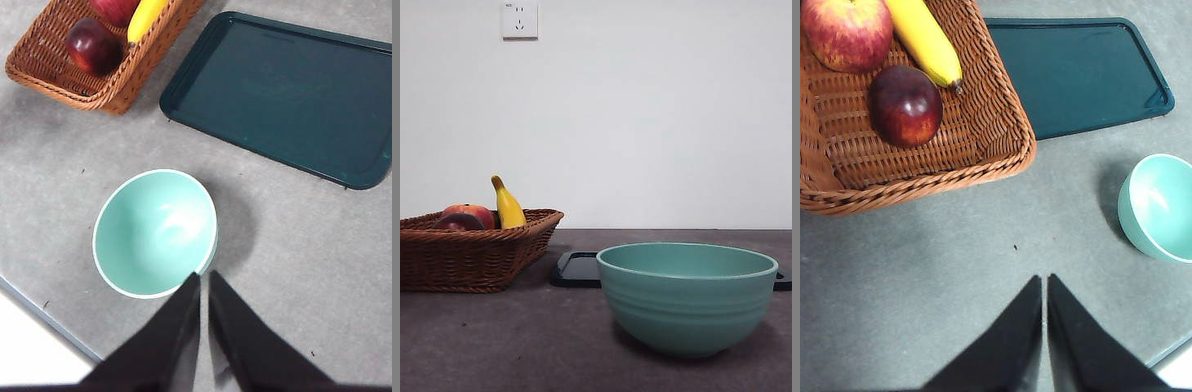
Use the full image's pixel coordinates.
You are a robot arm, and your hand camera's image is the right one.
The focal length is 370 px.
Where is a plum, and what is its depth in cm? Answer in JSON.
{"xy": [905, 106], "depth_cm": 29.3}
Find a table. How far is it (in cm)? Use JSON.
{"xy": [941, 270], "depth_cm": 32.3}
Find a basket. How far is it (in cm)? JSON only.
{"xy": [991, 163], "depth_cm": 31.2}
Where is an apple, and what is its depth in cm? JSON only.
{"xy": [847, 33], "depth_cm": 29.5}
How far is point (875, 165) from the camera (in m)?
0.324
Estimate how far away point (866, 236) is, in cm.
30.8
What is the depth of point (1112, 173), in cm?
44.5
